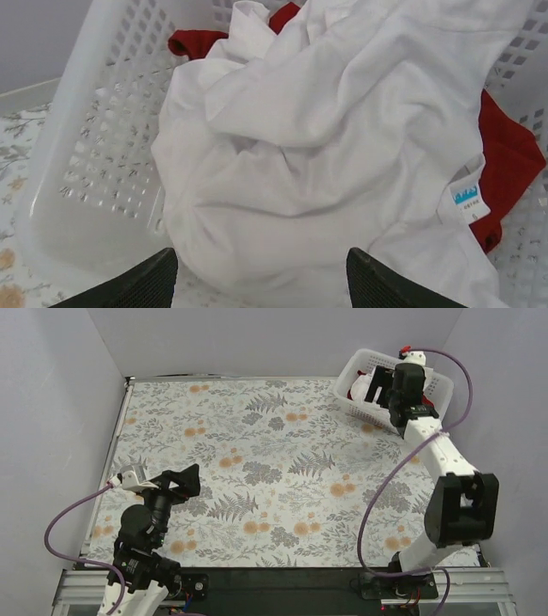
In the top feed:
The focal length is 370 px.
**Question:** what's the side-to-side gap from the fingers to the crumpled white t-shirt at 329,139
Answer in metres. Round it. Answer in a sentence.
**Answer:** The sideways correction needed to align the end effector with the crumpled white t-shirt at 329,139 is 0.04 metres to the right.

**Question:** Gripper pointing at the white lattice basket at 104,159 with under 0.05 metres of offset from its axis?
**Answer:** No

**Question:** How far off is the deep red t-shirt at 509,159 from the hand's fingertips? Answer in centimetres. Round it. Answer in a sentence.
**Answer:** The distance from the fingertips to the deep red t-shirt at 509,159 is 22 centimetres.

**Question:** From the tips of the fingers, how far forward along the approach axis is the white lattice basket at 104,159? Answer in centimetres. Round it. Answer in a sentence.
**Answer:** The forward offset of the white lattice basket at 104,159 from the gripper's fingertips along the gripper's pointing direction is 12 centimetres.

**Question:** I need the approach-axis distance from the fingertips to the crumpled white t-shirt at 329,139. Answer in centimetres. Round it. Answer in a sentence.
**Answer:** Along the tool axis, the crumpled white t-shirt at 329,139 sits beyond the tool tip by 10 centimetres.

